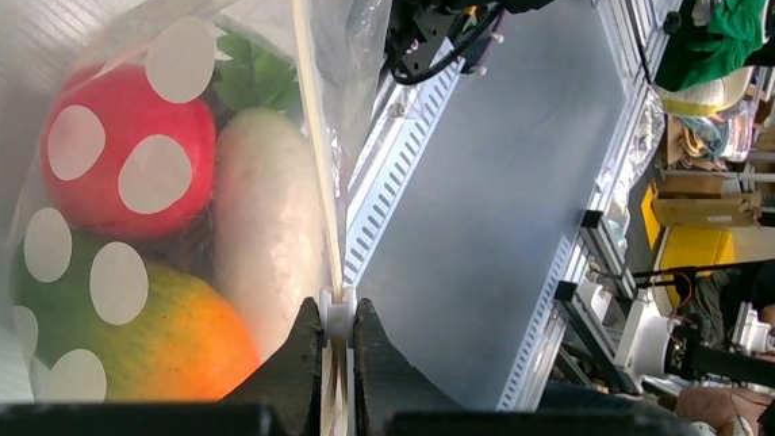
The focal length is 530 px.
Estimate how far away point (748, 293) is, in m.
2.200
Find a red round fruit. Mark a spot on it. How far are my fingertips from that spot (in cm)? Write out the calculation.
Where the fingertips would meet: at (340, 309), depth ~ 14.9 cm
Red round fruit: at (127, 153), depth ~ 18.2 cm
Ahead = object depth - fingertip depth = 18.2 - 14.9 = 3.3 cm
Right of the fingertips ~ -7.4 cm
Down from the fingertips ~ -5.0 cm
Total distance = sqrt(ahead**2 + right**2 + down**2) = sqrt(3.3**2 + (-7.4)**2 + (-5.0)**2) = 9.5 cm
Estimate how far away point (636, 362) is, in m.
0.922
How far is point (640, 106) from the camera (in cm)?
91.2
